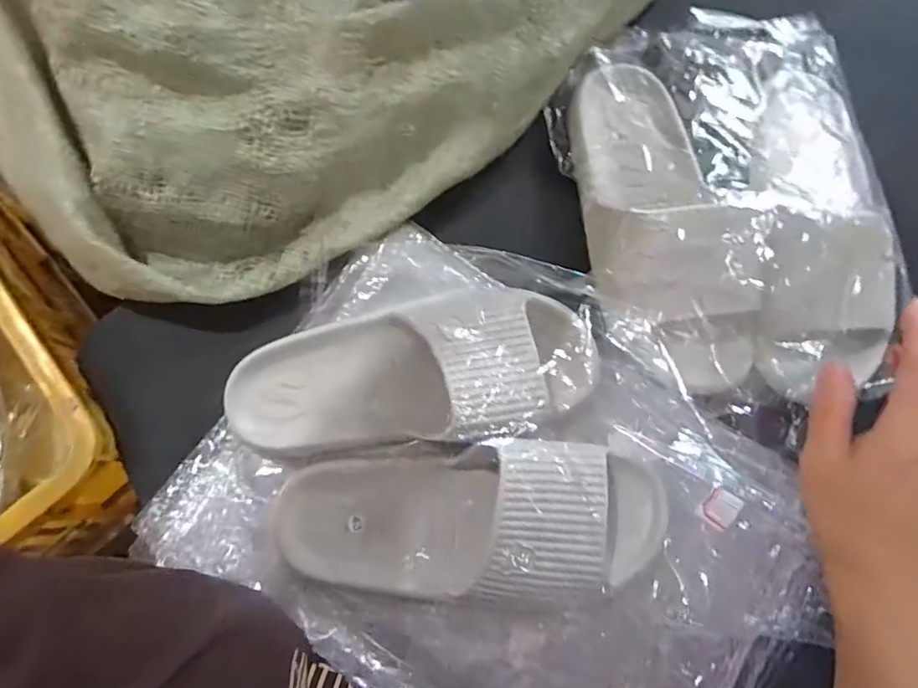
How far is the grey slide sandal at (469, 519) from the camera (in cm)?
37.1
